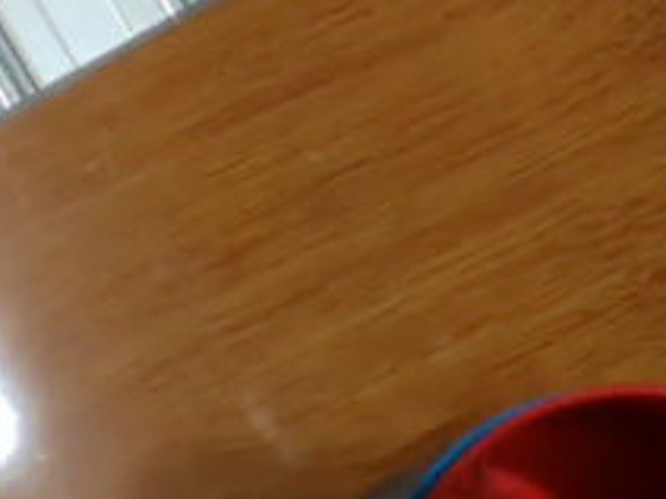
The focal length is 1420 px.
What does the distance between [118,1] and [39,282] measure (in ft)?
0.220

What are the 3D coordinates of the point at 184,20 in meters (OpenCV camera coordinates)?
(-0.033, -0.052, 0.320)

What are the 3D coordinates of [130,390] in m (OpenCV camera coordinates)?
(-0.043, 0.030, 0.304)

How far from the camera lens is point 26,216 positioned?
306mm

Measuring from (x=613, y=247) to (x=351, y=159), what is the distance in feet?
0.201

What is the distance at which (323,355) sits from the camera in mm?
313

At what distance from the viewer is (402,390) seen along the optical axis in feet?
1.033

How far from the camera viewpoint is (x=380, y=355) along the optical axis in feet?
1.035

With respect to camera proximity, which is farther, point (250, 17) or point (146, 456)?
point (250, 17)

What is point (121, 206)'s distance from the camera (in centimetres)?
31.0

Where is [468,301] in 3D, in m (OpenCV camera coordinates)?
(0.029, 0.011, 0.321)

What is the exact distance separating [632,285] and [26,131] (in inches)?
5.44

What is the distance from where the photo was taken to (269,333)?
312 millimetres

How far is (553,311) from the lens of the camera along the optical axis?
324mm

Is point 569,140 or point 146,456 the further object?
point 569,140

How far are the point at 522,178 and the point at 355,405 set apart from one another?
0.064 m

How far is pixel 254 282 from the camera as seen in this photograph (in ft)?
1.026

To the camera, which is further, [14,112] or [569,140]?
[569,140]

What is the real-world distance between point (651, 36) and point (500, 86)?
0.037m

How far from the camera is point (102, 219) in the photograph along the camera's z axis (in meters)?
0.309

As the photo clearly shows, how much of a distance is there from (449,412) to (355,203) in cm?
5.0
